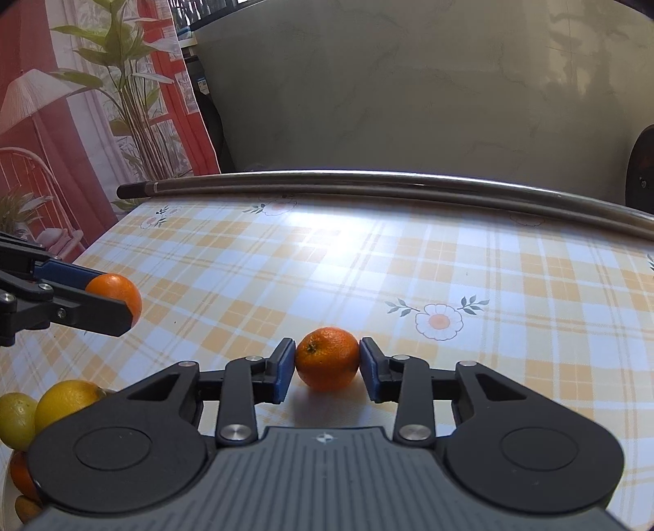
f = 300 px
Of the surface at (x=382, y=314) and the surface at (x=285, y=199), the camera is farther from the surface at (x=285, y=199).
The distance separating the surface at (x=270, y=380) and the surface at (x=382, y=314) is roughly 117 millimeters.
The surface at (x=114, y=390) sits 179 millimeters from the camera.
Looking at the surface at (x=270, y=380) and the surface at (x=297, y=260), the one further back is the surface at (x=297, y=260).
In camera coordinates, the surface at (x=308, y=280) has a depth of 237 millimeters.
